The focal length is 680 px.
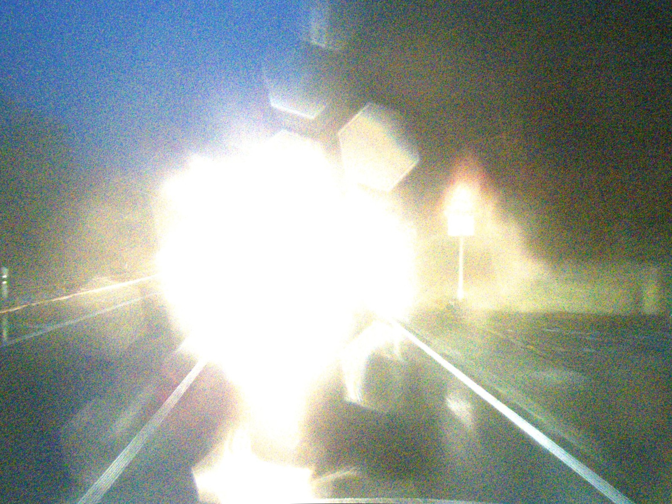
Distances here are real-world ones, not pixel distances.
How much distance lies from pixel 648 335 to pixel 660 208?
228 inches

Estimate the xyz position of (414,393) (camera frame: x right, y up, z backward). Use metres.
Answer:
(0.88, -1.51, -7.59)

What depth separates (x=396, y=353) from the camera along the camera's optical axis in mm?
19913

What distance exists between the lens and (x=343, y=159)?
53.6 m

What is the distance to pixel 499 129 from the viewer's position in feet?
64.2

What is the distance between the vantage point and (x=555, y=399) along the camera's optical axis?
23.5ft

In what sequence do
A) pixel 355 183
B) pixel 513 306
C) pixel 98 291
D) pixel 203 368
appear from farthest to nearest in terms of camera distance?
pixel 355 183, pixel 98 291, pixel 513 306, pixel 203 368

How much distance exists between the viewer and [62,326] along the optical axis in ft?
46.4

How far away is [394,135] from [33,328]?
21.1 meters

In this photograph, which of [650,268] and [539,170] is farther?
[539,170]

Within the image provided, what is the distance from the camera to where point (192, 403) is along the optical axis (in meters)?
6.88

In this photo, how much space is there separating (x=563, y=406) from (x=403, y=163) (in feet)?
91.4

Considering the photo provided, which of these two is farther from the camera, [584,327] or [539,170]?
[539,170]

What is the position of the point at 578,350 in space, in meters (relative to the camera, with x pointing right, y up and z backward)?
(3.84, -1.48, -10.68)

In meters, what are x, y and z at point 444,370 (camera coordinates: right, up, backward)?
(1.54, -1.60, -9.58)

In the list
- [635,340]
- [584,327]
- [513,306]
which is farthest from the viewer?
[513,306]

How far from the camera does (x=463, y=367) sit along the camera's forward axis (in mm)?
9178

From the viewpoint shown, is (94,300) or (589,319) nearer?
(589,319)

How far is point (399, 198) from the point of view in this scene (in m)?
37.2

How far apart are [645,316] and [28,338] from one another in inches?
494

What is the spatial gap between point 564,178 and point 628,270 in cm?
441

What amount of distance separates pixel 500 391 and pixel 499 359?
220 centimetres

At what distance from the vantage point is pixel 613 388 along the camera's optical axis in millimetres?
7693
